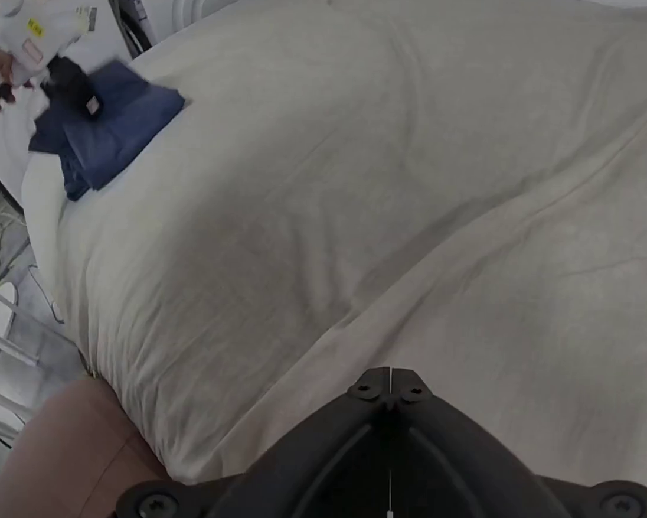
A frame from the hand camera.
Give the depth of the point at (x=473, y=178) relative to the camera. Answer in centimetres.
23.5 cm
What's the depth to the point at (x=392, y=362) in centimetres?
18.2 cm
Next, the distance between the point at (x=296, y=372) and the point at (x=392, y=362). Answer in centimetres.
5.6 cm
